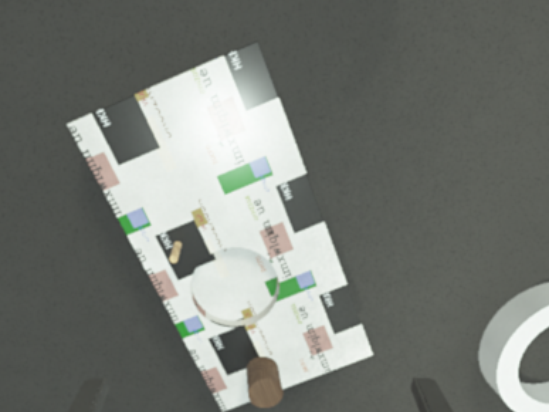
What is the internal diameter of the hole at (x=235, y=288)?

0.053 m

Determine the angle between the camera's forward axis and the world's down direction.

17°

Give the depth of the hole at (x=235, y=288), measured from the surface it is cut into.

0.008 m

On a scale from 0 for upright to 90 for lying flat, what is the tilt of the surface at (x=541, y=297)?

0°

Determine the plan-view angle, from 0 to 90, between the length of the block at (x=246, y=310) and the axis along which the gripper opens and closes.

68°

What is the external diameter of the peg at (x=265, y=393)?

0.021 m

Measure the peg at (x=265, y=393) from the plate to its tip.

0.022 m

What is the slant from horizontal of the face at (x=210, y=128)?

0°

